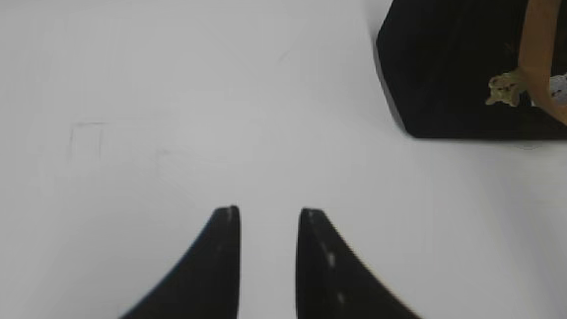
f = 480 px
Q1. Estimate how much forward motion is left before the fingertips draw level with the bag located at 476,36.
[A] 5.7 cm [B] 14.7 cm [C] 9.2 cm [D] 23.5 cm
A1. D

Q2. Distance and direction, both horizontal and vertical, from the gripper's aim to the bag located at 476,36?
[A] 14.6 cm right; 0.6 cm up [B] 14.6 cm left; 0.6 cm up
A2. A

